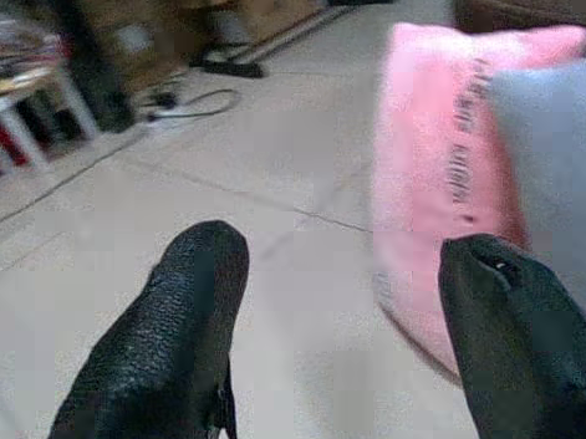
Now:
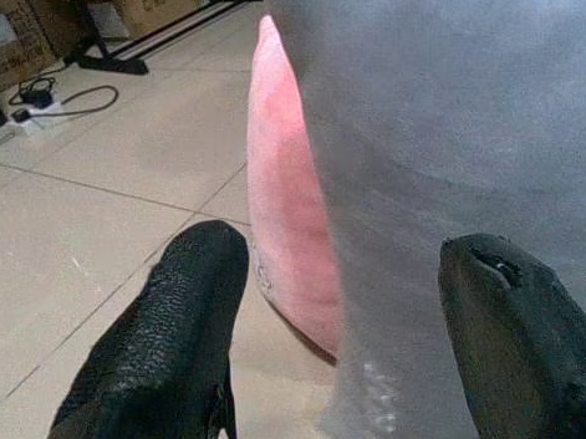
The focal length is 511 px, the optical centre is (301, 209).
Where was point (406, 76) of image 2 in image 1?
moved
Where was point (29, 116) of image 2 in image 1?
[156, 117]
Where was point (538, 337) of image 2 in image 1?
on the gripper
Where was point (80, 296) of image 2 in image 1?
hidden
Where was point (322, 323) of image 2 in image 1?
[441, 335]
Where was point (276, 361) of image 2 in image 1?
[388, 371]
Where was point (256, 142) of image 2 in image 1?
[382, 147]
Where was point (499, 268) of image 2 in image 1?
on the gripper
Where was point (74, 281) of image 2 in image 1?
hidden
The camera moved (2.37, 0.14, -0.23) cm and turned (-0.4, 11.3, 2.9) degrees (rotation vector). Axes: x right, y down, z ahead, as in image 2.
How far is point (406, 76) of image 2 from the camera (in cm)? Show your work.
In image 1: it moved, so can't triangulate
Estimated depth ~ 19.7 cm
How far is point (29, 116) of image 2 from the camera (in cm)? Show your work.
In image 1: (156, 117)
Lens distortion: small
Corrected for the turn = (156, 117) rotated by (0.4, -11.3, -2.9) degrees = (34, 116)
Shift in x = 34 - 29 = 5 px, too small to triangulate
Estimated depth ~ 138.1 cm
